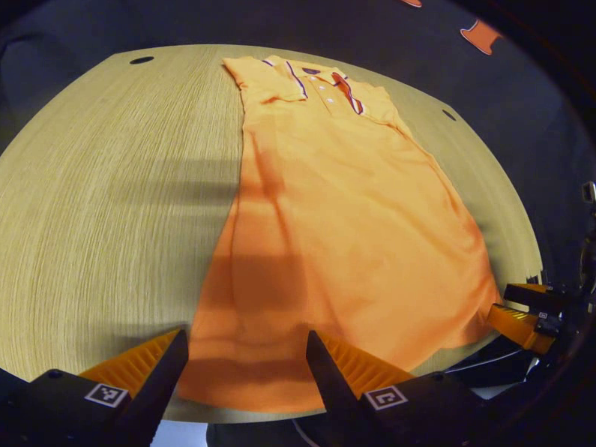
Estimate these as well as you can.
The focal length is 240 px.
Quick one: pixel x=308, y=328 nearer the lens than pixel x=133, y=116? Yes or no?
yes
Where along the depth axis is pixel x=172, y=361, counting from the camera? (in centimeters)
9.6 cm
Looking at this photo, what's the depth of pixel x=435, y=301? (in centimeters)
20.1 cm
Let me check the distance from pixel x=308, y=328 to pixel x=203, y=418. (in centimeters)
11.2 cm
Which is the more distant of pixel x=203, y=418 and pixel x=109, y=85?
pixel x=109, y=85
